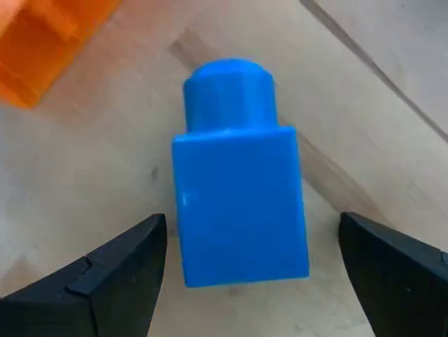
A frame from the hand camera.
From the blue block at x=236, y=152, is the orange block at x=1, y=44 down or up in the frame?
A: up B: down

A

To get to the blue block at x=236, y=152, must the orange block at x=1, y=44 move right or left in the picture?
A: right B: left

A

